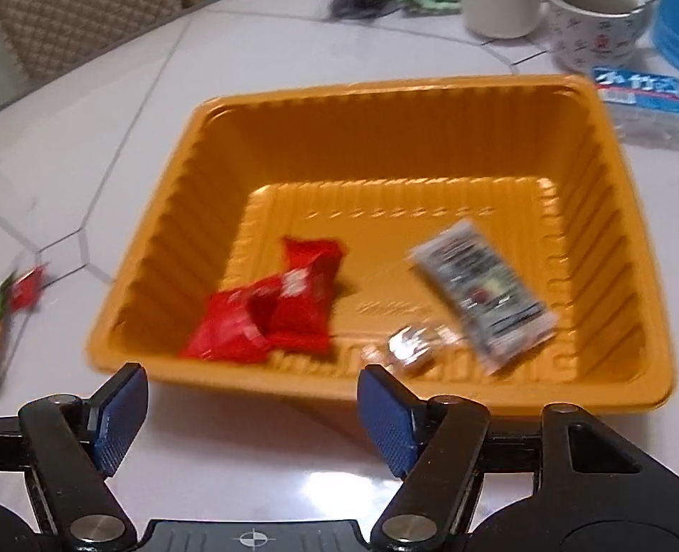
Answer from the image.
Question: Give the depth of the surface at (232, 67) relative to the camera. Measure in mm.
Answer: Approximately 520 millimetres.

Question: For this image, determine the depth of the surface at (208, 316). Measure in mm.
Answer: Estimated at 285 millimetres.

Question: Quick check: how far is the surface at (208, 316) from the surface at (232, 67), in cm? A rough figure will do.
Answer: They're about 34 centimetres apart.

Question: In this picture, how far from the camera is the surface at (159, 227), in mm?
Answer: Roughly 298 millimetres.

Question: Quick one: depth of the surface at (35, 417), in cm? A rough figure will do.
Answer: Depth: 8 centimetres.

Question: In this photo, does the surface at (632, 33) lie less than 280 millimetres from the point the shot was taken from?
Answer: Nope.

